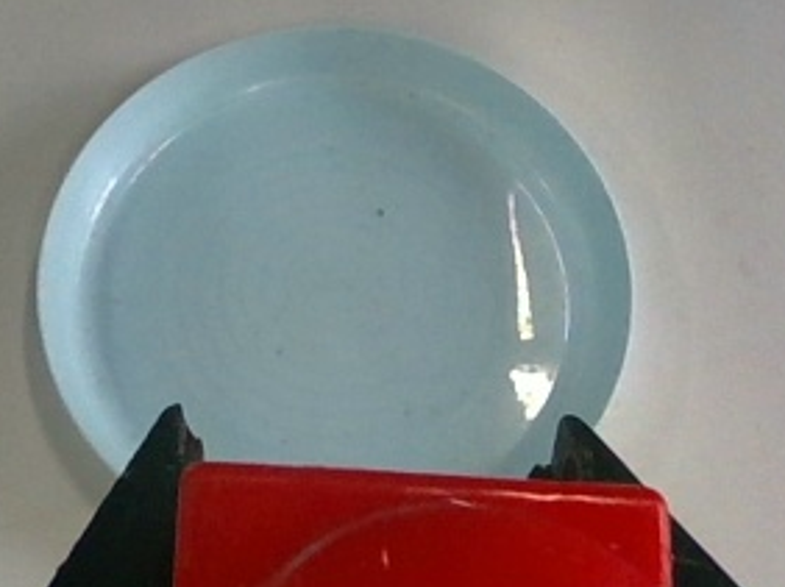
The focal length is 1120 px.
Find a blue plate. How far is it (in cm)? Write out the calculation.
Location: (332, 240)
Endpoints: (43, 246), (625, 254)
Span in the image = sqrt((625 - 43)^2 + (254 - 246)^2) = 582 px
Physical span: about 18.4 cm
Distance from the camera = focal length * physical span / span in the image = 1120 * 18.4 / 582 = 35.4 cm
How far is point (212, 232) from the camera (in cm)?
37.0
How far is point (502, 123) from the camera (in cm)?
38.3
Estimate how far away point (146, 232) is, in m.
0.369
